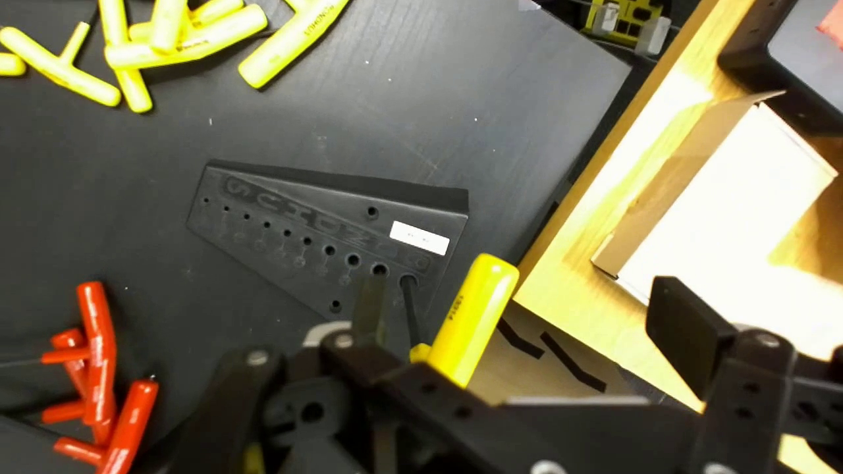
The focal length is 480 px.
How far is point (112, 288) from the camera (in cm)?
38.2
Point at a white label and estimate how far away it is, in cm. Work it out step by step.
Position in the image: (419, 238)
Opposite edges: (391, 228), (447, 248)
Apparent size = √((447 - 391)² + (248 - 228)²) = 59 px
Actual size ≈ 4.4 cm
Depth = focal length × actual size / apparent size = 480 × 4.4 / 59 = 35.8 cm
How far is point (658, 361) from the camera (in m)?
0.420
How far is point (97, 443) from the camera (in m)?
0.384
